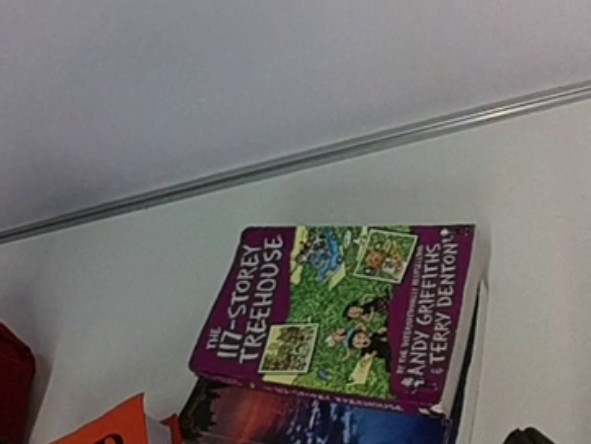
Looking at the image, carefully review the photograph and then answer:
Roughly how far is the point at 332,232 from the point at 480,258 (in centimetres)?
11.5

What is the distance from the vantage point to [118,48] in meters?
0.564

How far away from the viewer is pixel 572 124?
45.9cm

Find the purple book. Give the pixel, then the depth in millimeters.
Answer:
(343, 315), 381 millimeters

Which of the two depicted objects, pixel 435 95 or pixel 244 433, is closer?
pixel 244 433

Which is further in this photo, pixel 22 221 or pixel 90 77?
pixel 22 221

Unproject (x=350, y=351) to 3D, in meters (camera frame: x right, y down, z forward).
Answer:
(0.036, 0.085, 0.360)

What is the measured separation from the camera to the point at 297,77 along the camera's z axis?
1.846 feet

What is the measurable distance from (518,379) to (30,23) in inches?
23.10

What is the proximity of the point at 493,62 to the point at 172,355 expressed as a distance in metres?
0.411

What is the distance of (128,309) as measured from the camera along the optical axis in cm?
57.1

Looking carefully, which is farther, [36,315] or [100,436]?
[36,315]

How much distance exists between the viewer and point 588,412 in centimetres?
30.5

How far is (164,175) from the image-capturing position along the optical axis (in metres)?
0.709

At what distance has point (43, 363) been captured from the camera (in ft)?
1.894

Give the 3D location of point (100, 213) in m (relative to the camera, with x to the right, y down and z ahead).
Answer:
(-0.276, -0.011, 0.765)

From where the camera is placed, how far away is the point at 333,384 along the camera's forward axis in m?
0.349

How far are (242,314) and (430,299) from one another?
145 millimetres
